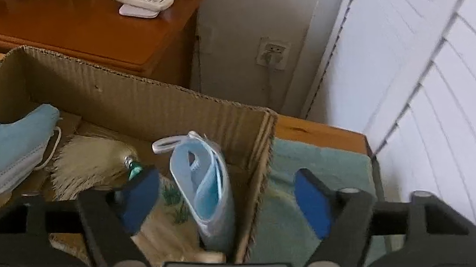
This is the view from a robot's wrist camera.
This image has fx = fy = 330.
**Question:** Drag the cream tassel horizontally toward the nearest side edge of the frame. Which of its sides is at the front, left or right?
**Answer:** Left.

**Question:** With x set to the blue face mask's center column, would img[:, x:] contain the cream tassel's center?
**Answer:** No.

